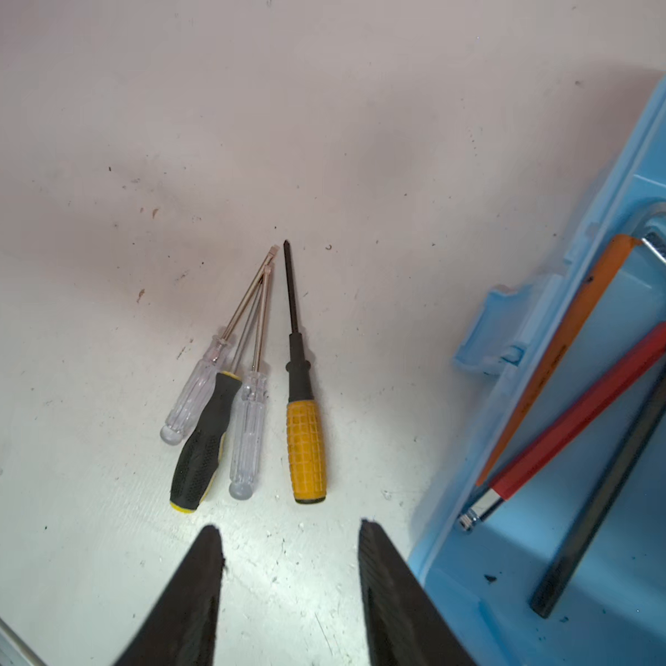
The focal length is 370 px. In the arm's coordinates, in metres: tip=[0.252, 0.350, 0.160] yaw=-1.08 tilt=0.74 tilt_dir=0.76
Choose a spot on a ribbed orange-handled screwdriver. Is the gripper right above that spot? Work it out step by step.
Ribbed orange-handled screwdriver: at (303, 410)
Going straight down, the gripper lands at: (335, 475)
Gap right in the picture ≈ -0.016 m
Gap up in the picture ≈ 0.037 m
Picture right, in the arm's axes = (cos(yaw), sin(yaw)) = (cos(-1.08), sin(-1.08)) = (0.471, -0.882)
Picture up, in the arm's axes = (-sin(yaw), cos(yaw)) = (0.882, 0.471)
Move = gap right × picture right + gap up × picture up = -0.016 × (0.471, -0.882) + 0.037 × (0.882, 0.471) = (0.025, 0.032) m
Target = tip + move = (0.252, 0.350) + (0.025, 0.032) = (0.277, 0.382) m
Distance to move = √(0.025² + 0.032²) = 0.041 m
Lined up (within 0.02 m)? 0.041 ≥ 0.02, so no
